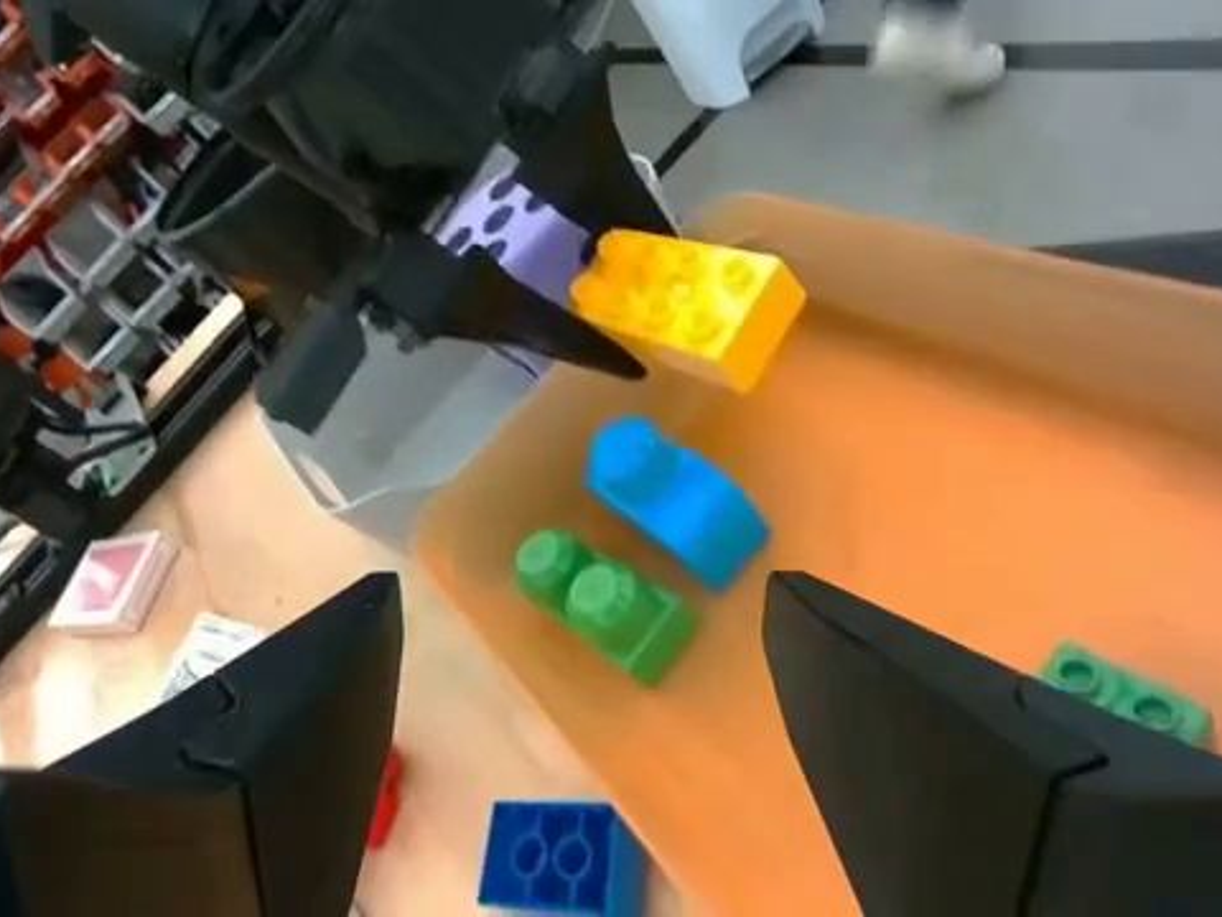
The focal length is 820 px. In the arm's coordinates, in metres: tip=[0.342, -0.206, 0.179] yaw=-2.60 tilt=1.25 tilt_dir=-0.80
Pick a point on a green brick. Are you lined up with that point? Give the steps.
Green brick: at (604, 604)
Where the gripper would land if lowered straight down: below the image
Error right in the image ≈ -0.056 m
Error up in the image ≈ 0.100 m
Image right, in the arm's axes = (cos(yaw), sin(yaw)) = (cos(-2.60), sin(-2.60)) = (-0.857, -0.516)
Image up, in the arm's axes = (-sin(yaw), cos(yaw)) = (0.516, -0.857)
Move = error right · image right + error up · image up = -0.056 · (-0.857, -0.516) + 0.100 · (0.516, -0.857) = (0.100, -0.057) m
Target = tip + move = (0.342, -0.206) + (0.100, -0.057) = (0.442, -0.263) m
Distance to move = √(0.100² + (-0.057)²) = 0.115 m
Lined up (within 0.02 m)? 0.115 ≥ 0.02, so no
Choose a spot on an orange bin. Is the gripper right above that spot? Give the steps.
Orange bin: at (1111, 459)
Where the gripper would land if lowered straight down: below the image
Error right in the image ≈ 0.096 m
Error up in the image ≈ 0.109 m
Image right, in the arm's axes = (cos(yaw), sin(yaw)) = (cos(-2.60), sin(-2.60)) = (-0.857, -0.516)
Image up, in the arm's axes = (-sin(yaw), cos(yaw)) = (0.516, -0.857)
Move = error right · image right + error up · image up = 0.096 · (-0.857, -0.516) + 0.109 · (0.516, -0.857) = (-0.026, -0.143) m
Target = tip + move = (0.342, -0.206) + (-0.026, -0.143) = (0.316, -0.349) m
Distance to move = √((-0.026)² + (-0.143)²) = 0.145 m
Lined up (within 0.02 m)? 0.145 ≥ 0.02, so no
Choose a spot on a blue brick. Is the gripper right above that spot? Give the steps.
Blue brick: at (675, 497)
Where the gripper would land if lowered straight down: below the image
Error right in the image ≈ -0.024 m
Error up in the image ≈ 0.130 m
Image right, in the arm's axes = (cos(yaw), sin(yaw)) = (cos(-2.60), sin(-2.60)) = (-0.857, -0.516)
Image up, in the arm's axes = (-sin(yaw), cos(yaw)) = (0.516, -0.857)
Move = error right · image right + error up · image up = -0.024 · (-0.857, -0.516) + 0.130 · (0.516, -0.857) = (0.088, -0.099) m
Target = tip + move = (0.342, -0.206) + (0.088, -0.099) = (0.430, -0.305) m
Distance to move = √(0.088² + (-0.099)²) = 0.132 m
Lined up (within 0.02 m)? 0.132 ≥ 0.02, so no
